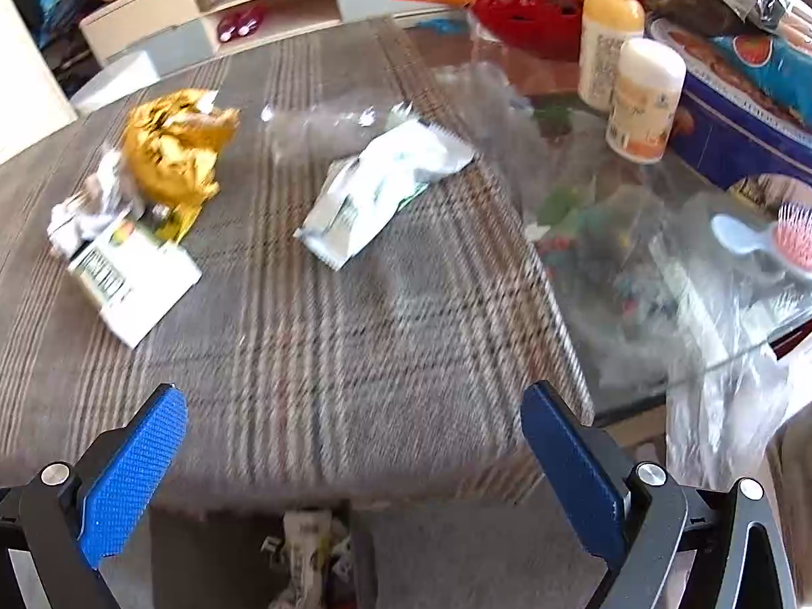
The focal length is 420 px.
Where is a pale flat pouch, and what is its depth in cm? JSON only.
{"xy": [385, 186], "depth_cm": 24.4}
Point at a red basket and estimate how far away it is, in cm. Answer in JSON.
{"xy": [546, 5], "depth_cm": 27.4}
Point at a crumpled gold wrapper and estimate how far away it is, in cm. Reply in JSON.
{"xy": [175, 153], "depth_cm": 25.6}
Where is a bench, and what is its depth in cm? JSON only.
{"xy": [12, 369], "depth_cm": 25.0}
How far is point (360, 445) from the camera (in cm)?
17.8
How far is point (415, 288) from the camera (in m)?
0.221
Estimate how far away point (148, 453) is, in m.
0.084
